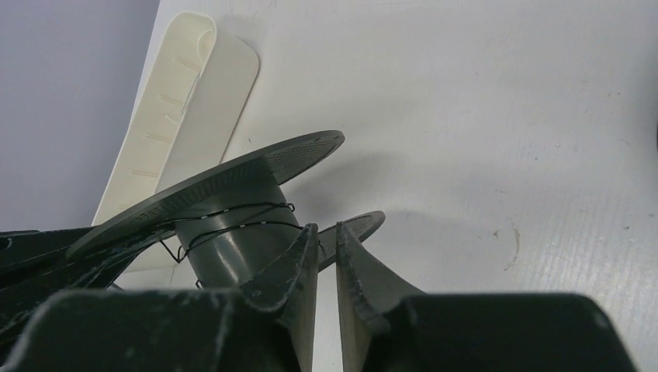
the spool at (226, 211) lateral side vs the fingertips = Left.
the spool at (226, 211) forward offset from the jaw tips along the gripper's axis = 34 mm.
